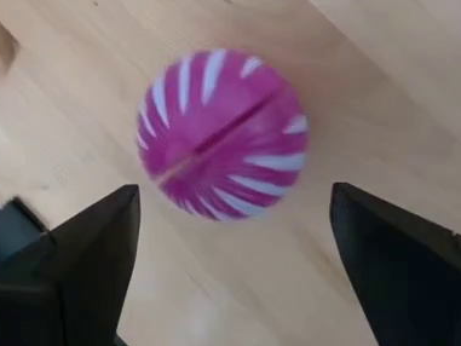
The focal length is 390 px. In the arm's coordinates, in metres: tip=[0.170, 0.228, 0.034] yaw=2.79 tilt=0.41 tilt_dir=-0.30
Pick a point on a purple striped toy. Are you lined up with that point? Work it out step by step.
Purple striped toy: pixel (223, 122)
Going straight down, the gripper lands at: (237, 196)
Gap right in the picture ≈ -0.006 m
Gap up in the picture ≈ 0.020 m
Picture right, in the arm's axes = (cos(yaw), sin(yaw)) = (cos(2.79), sin(2.79)) = (-0.939, 0.344)
Picture up, in the arm's axes = (-sin(yaw), cos(yaw)) = (-0.344, -0.939)
Move = gap right × picture right + gap up × picture up = -0.006 × (-0.939, 0.344) + 0.020 × (-0.344, -0.939) = (-0.001, -0.021) m
New position = tip + move = (0.170, 0.228) + (-0.001, -0.021) = (0.169, 0.207) m
Length of the move = √((-0.001)² + (-0.021)²) = 0.021 m
Lined up (within 0.02 m)? 0.021 ≥ 0.02, so no
